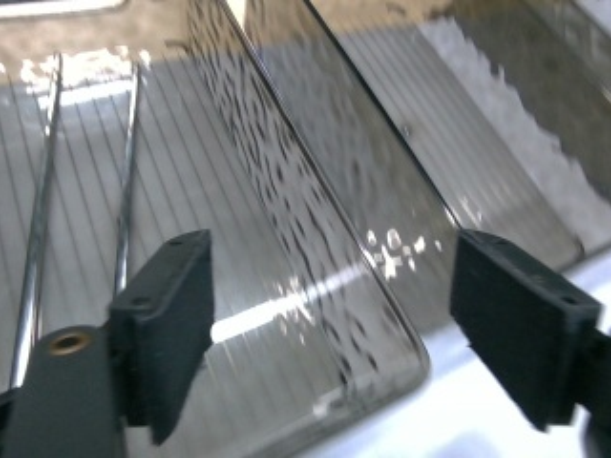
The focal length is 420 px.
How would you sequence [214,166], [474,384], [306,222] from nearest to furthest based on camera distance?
[306,222] < [474,384] < [214,166]

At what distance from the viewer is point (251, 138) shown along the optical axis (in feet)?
0.73

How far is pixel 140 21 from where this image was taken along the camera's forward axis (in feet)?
0.86

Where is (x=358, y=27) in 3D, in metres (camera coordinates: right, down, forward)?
(0.043, -0.163, 0.335)

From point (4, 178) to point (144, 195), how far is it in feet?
0.23

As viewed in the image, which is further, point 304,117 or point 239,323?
point 304,117

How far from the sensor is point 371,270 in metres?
0.15

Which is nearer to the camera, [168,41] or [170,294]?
[170,294]

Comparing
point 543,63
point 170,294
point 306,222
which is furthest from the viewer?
point 543,63

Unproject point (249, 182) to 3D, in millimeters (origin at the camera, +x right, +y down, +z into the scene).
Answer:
(-33, -28, 245)

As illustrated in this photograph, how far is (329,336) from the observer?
0.21 metres

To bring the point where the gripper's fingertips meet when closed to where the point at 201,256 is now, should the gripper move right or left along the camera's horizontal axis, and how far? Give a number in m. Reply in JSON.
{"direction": "left", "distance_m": 0.031}

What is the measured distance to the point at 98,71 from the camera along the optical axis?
258 mm

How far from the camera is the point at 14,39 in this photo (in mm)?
239

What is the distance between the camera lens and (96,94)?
0.820ft

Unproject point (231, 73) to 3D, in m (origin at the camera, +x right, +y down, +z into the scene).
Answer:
(-0.039, -0.083, 0.221)

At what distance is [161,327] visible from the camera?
6.8 centimetres

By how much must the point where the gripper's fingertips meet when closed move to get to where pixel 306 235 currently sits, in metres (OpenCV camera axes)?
(-0.008, -0.004, 0.082)

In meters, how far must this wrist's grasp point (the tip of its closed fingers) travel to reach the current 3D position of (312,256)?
0.08

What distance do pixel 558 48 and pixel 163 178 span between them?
25.3 cm

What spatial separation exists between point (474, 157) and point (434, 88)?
0.217ft

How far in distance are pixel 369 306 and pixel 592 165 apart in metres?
0.20

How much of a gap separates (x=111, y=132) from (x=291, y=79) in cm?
11.3

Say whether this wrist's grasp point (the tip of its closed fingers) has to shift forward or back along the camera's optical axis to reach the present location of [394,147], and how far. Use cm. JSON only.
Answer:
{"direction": "forward", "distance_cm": 7.5}

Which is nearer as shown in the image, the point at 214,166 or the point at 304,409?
the point at 304,409

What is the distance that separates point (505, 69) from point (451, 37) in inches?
2.23

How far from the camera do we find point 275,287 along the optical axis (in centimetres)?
21.9
